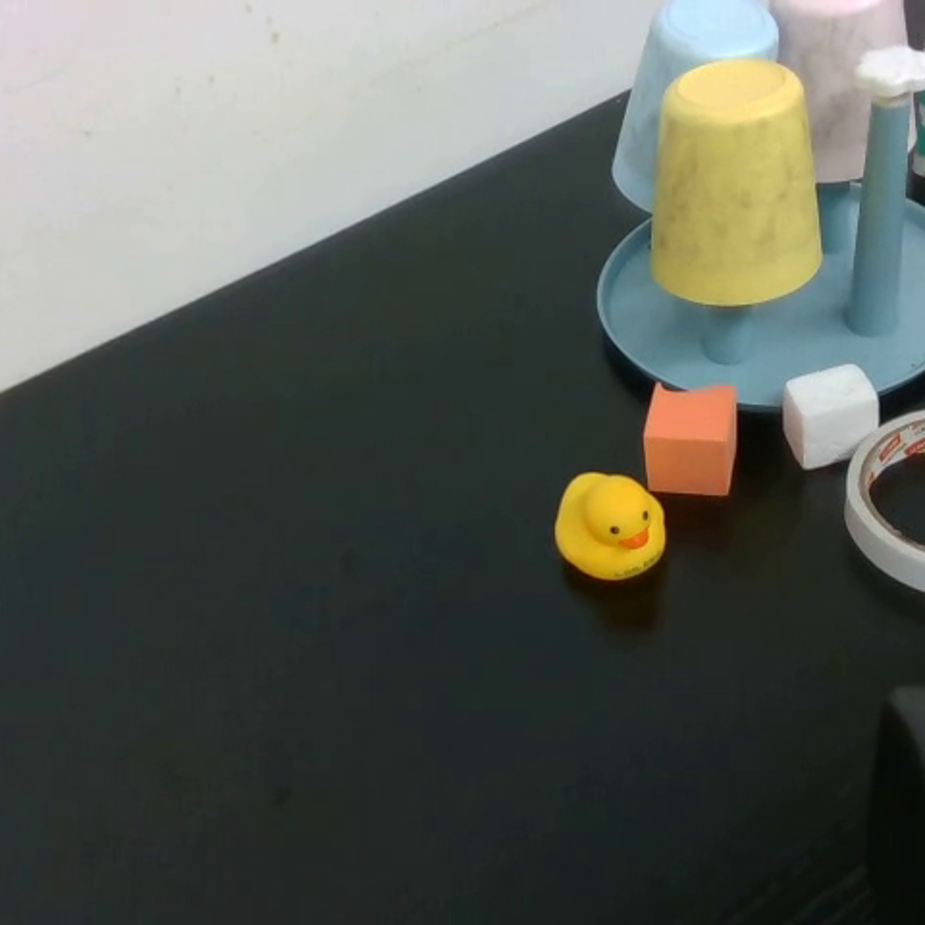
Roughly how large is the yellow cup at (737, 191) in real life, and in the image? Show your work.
Physical size ≈ 10.5 cm
Endpoints: (737, 60), (737, 305)
Apparent size = 305 − 60 = 245 px
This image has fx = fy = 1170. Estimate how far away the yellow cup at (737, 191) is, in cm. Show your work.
Depth = focal length × physical size / apparent size = 1170 × 10.5 / 245 = 50.1 cm
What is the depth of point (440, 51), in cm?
73.3
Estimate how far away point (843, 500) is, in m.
0.526
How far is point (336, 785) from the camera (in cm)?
44.9
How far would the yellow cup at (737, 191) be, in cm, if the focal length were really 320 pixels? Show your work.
Depth = focal length × physical size / apparent size = 320 × 10.5 / 245 = 13.7 cm
